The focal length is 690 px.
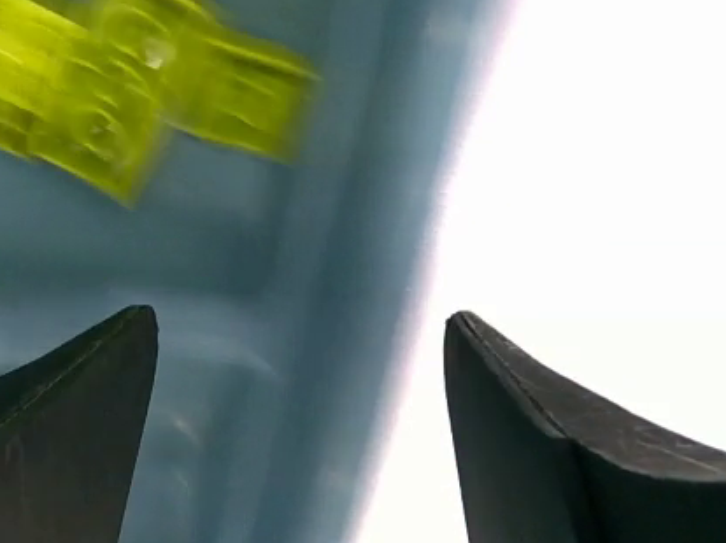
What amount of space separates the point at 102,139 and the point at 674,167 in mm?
245

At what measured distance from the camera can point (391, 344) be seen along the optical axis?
291mm

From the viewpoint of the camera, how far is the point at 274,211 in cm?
24.9

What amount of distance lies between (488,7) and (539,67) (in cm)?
3.3

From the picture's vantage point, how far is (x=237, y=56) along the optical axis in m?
0.215

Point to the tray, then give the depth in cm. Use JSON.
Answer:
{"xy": [370, 132], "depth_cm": 25.8}

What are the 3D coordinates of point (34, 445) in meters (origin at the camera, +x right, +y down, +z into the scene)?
(-0.043, 0.023, 0.087)

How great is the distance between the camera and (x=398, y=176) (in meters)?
0.270

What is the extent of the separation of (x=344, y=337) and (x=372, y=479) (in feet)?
0.233

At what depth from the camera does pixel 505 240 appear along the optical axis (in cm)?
29.5

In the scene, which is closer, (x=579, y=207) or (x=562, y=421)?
(x=562, y=421)

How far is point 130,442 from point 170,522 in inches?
5.99

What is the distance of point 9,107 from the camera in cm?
19.8

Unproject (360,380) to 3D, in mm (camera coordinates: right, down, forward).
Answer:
(-1, 46, 290)

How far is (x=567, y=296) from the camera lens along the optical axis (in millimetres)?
314

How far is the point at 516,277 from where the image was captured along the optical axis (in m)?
0.302

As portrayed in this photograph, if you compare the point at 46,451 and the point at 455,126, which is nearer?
the point at 46,451

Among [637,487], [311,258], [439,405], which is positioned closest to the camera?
[637,487]
